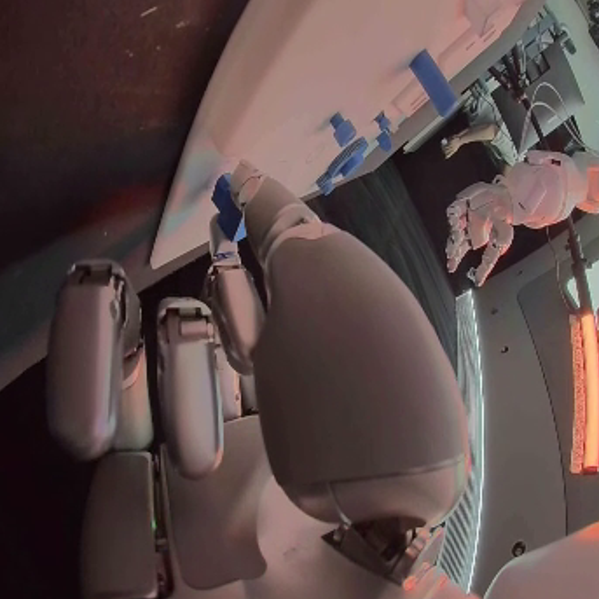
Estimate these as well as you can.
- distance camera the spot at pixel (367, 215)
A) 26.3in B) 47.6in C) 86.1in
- B
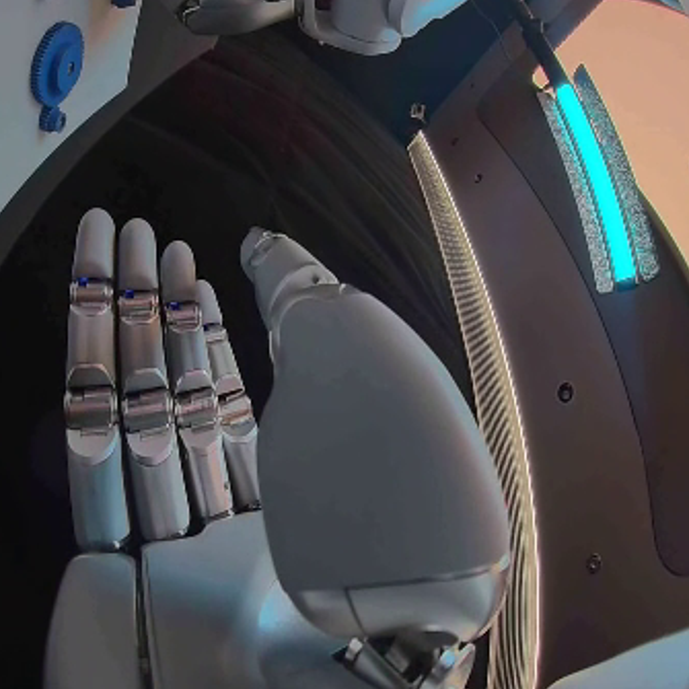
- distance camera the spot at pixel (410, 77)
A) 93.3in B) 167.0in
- A
